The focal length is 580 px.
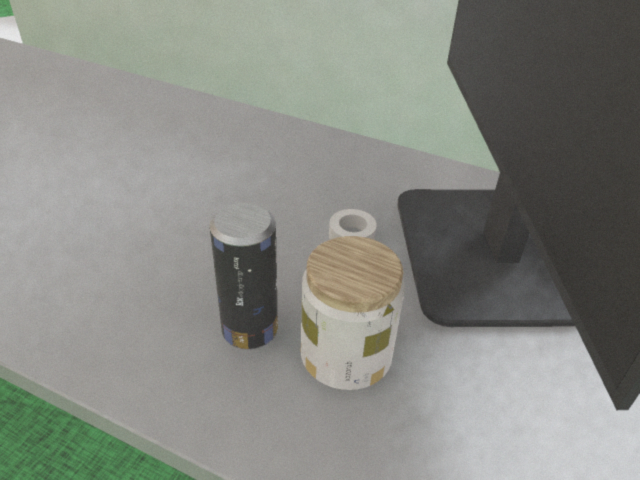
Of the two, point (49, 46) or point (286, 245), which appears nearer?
point (286, 245)

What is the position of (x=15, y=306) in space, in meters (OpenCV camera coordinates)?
(-0.296, 0.065, 0.561)

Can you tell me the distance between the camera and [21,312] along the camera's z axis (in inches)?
21.86

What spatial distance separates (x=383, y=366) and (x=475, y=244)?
0.707 ft

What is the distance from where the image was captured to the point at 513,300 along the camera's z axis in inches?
22.70

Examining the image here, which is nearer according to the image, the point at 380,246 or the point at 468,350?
the point at 380,246

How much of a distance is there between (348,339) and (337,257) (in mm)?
65

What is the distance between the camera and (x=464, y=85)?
27.56 inches

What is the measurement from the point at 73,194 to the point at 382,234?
1.237 ft

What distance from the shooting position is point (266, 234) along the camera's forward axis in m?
0.45

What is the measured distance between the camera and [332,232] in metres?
0.64

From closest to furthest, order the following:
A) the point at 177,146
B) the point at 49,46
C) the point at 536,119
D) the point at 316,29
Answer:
the point at 536,119 → the point at 177,146 → the point at 316,29 → the point at 49,46

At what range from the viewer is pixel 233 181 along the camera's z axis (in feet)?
2.41

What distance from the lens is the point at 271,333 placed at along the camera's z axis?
528 millimetres

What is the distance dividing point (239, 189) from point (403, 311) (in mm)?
271

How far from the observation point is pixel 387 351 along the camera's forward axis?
48.3 centimetres

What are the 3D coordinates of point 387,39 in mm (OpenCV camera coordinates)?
(124, -367, 1055)

